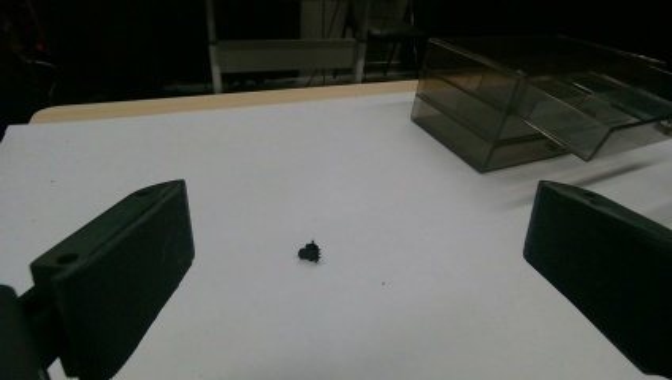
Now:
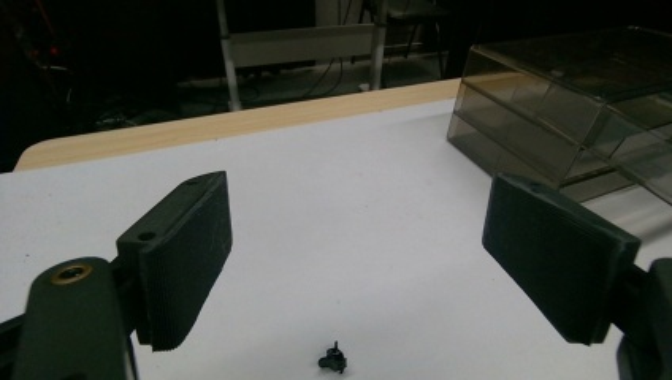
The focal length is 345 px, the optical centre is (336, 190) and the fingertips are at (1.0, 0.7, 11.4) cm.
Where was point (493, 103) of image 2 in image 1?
[445, 84]
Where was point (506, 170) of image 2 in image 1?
[458, 140]
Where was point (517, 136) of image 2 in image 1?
[463, 110]
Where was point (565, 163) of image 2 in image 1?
[496, 127]
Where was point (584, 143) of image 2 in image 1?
[508, 109]
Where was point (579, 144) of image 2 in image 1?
[505, 110]
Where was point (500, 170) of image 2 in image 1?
[453, 141]
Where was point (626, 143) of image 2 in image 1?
[539, 107]
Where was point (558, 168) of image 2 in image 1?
[492, 131]
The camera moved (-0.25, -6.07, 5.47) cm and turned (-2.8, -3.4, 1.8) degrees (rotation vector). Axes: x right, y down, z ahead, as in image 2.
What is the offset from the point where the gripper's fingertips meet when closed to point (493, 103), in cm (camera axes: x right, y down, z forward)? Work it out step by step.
Same point in image 1: (445, 84)
Lens distortion: small
Without the rotation = (445, 84) rotated by (2.8, 3.4, -1.8) degrees = (466, 59)
Shift in y = 59 - 103 = -44 px
Pixels from centre = 59 - 190 = -131 px
Depth = (focal length · move down - pixels from centre · move ahead) / shift = (345 · (-6.07) - (-131) · 5.47) / (-44) = (-2094.15 - (-716.57)) / (-44) = -1377.58 / (-44) = 31.3 cm
Right of the camera ≈ 14.4 cm
Down from the camera ≈ -8.0 cm
From the fingertips = (right, down, depth) - fingertips = (14.4, -8.0, 31.3) - (1.0, 0.7, 11.4) = (13.4, -8.7, 19.9) cm
Is that point where the fingertips would close? no
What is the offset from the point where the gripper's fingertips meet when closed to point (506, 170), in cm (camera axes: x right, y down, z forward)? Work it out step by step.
Same point in image 1: (458, 140)
Lens distortion: small
Without the rotation = (458, 140) rotated by (2.8, 3.4, -1.8) degrees = (481, 117)
Shift in y = 117 - 170 = -53 px
Pixels from centre = 117 - 190 = -73 px
Depth = (focal length · move down - pixels from centre · move ahead) / shift = (345 · (-6.07) - (-73) · 5.47) / (-53) = (-2094.15 - (-399.31)) / (-53) = -1694.84 / (-53) = 32.0 cm
Right of the camera = (x - centre x) · depth / focal length = (506 - 336) · 32.0 / 345 = 15.8 cm
Down from the camera = (y - centre y) · depth / focal length = (170 - 190) · 32.0 / 345 = -1.9 cm
From the fingertips = (right, down, depth) - fingertips = (15.8, -1.9, 32.0) - (1.0, 0.7, 11.4) = (14.8, -2.6, 20.6) cm
Is that point where the fingertips would close? no
